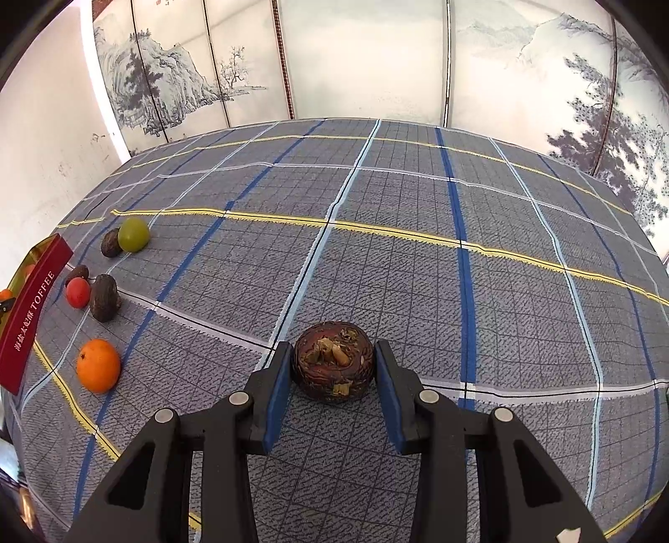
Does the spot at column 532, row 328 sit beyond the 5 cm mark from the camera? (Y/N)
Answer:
Y
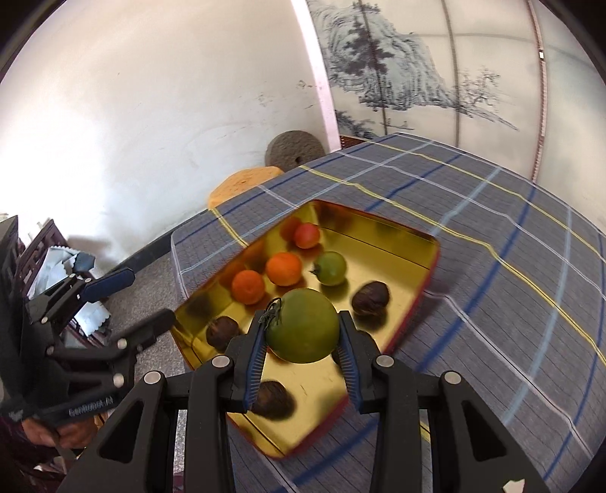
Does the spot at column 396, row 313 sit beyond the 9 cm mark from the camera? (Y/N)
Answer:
Y
